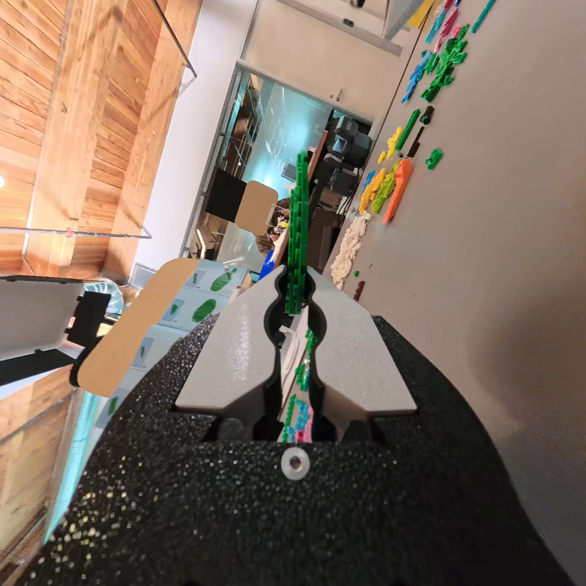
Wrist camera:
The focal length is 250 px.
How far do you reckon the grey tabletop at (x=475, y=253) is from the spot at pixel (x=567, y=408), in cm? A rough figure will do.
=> roughly 8 centimeters
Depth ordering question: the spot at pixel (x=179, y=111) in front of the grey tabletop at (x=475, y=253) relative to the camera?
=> no
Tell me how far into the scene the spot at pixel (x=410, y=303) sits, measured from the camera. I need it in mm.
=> roughly 176 millimeters
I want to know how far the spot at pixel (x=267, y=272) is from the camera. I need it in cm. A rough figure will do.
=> roughly 212 centimeters
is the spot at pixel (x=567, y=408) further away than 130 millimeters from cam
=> no
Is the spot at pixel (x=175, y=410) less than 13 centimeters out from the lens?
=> yes
